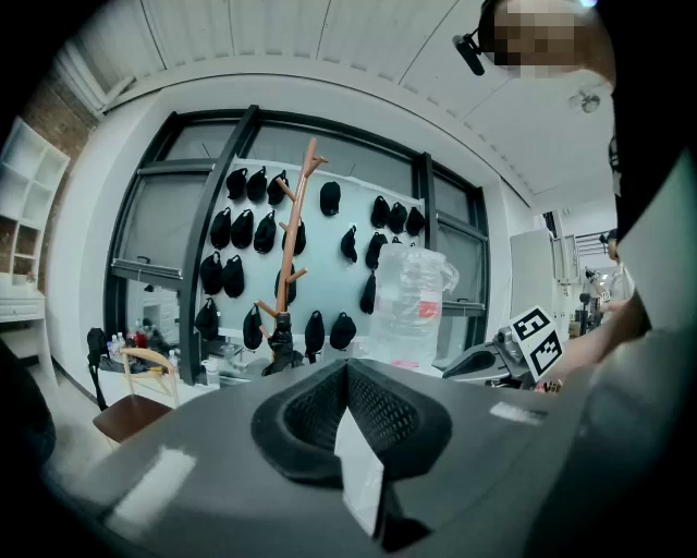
The nearer to the camera, of the point at (228, 197) and the stand at (291, 234), is the stand at (291, 234).
The range from the camera to the umbrella at (282, 351) is 16.7 in.
The image puts the point at (210, 353) at a depth of 38.1 in.
The camera sees the point at (351, 295) at a depth of 45.3 in.
The distance between the lens and the point at (265, 348) is 43.1 in.
A string stretched from the umbrella at (282, 351) to the stand at (291, 234) would measure 14.3 in.
Between the point at (273, 340) and the point at (326, 300), the object deeper in the scene is the point at (326, 300).
